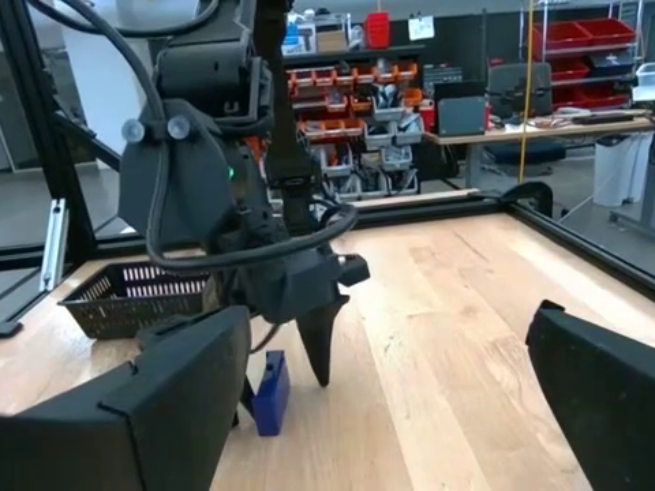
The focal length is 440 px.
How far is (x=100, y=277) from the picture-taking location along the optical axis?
535 millimetres

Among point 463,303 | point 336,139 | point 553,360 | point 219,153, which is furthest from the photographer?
point 336,139

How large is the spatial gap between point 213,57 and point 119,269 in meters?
0.355

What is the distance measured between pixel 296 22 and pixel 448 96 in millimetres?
921

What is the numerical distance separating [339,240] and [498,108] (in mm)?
2321

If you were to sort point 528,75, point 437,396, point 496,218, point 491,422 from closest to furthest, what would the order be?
point 491,422 → point 437,396 → point 496,218 → point 528,75

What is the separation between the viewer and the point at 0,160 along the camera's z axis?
16.452ft

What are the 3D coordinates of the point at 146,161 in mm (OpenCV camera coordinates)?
(-98, -46, 244)

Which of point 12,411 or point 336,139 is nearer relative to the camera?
point 12,411

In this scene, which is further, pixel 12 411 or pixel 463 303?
pixel 463 303

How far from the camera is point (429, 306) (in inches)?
19.10

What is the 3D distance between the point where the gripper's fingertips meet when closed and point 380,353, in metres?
0.314

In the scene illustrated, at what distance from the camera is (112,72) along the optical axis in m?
4.865

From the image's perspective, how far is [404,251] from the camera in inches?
25.41

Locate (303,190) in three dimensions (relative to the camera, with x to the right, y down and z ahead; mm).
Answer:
(-39, -91, 735)

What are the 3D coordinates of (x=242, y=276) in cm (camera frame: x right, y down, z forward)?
(-5.8, 2.1, 30.5)

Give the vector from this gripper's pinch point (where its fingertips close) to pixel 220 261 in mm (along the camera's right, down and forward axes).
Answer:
(-76, -10, 147)

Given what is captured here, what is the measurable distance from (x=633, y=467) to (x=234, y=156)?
0.253 metres

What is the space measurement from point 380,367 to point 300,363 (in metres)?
0.074

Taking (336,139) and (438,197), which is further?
(336,139)

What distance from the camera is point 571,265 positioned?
1.780ft

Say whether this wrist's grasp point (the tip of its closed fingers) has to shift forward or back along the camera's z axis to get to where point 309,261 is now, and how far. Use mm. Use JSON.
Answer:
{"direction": "forward", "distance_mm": 184}

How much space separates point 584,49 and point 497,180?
6.248ft

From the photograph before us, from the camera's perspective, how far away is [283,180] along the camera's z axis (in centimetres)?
71.8

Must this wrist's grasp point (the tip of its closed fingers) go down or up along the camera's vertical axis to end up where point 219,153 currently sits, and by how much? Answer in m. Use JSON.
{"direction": "up", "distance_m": 0.070}

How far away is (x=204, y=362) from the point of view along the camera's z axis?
0.080 metres

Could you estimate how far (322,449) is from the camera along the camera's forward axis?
31.0 cm
